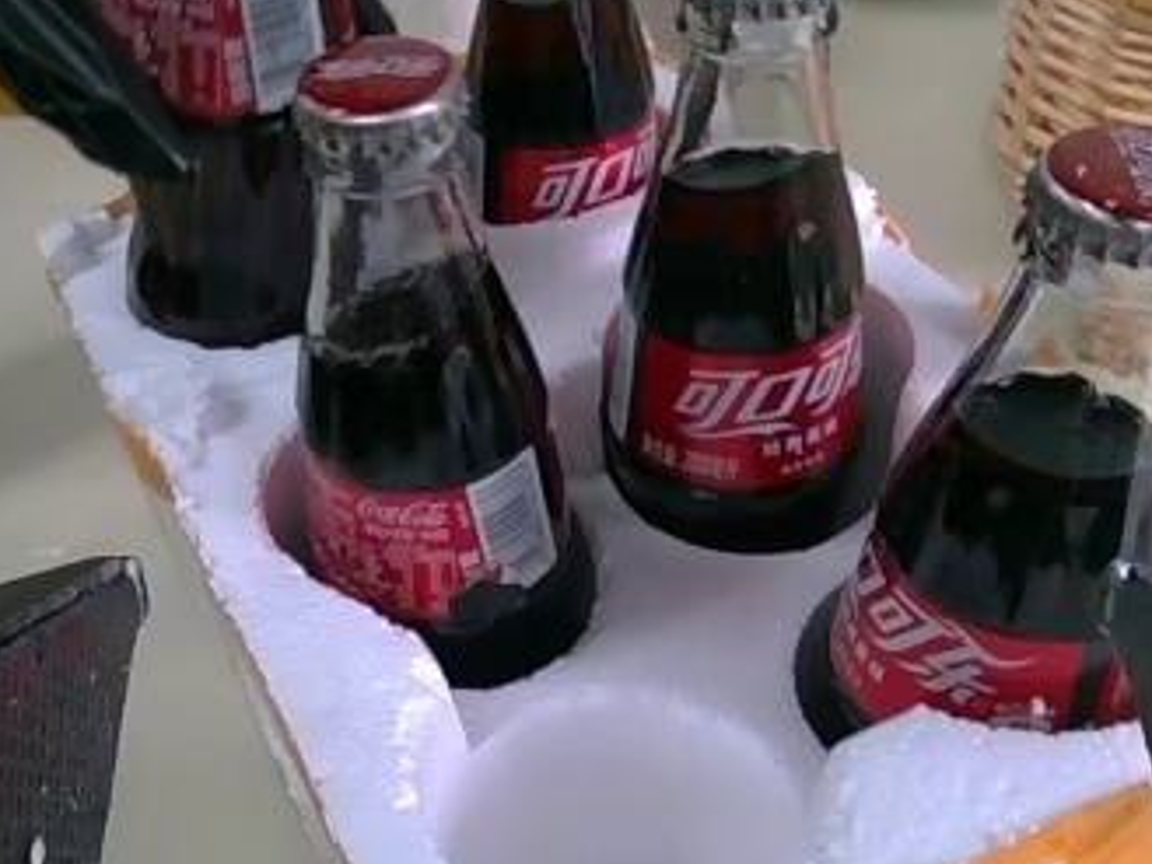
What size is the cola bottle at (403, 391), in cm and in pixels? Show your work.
True span ≈ 12.1 cm
Endpoints: (315, 68), (484, 682)
Span in the image = sqrt((484 - 315)^2 + (682 - 68)^2) = 637 px
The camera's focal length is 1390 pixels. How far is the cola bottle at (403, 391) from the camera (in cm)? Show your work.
Distance from the camera = focal length * true span / span in the image = 1390 * 12.1 / 637 = 26.4 cm
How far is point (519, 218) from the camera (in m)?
0.344
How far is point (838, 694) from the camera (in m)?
0.254
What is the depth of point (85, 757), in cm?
8.9
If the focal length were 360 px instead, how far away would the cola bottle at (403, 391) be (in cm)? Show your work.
Distance from the camera = focal length * true span / span in the image = 360 * 12.1 / 637 = 6.8 cm
